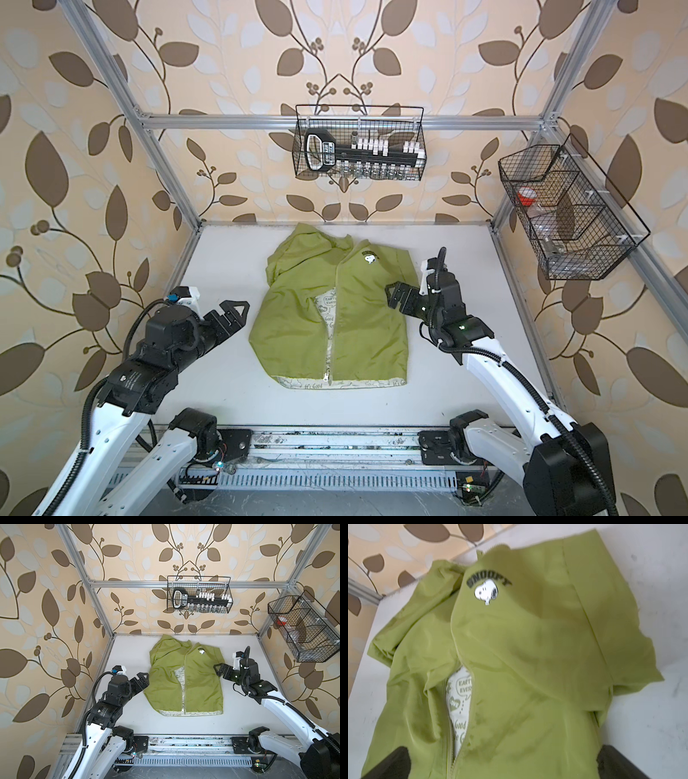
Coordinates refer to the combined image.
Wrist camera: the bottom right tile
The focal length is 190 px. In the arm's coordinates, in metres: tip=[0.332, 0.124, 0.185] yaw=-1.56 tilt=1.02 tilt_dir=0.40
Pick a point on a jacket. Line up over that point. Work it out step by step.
Jacket: pixel (535, 659)
Going straight down, the gripper lands at: (575, 751)
Offset right in the image ≈ -0.022 m
Offset up in the image ≈ 0.092 m
Image right, in the arm's axes = (cos(yaw), sin(yaw)) = (cos(-1.56), sin(-1.56)) = (0.011, -1.000)
Image up, in the arm's axes = (-sin(yaw), cos(yaw)) = (1.000, 0.011)
Move = offset right × image right + offset up × image up = -0.022 × (0.011, -1.000) + 0.092 × (1.000, 0.011) = (0.092, 0.023) m
Goal = tip + move = (0.332, 0.124) + (0.092, 0.023) = (0.424, 0.147) m
Distance to move = √(0.092² + 0.023²) = 0.095 m
Lined up before moving (within 0.02 m)? 0.095 ≥ 0.02, so no
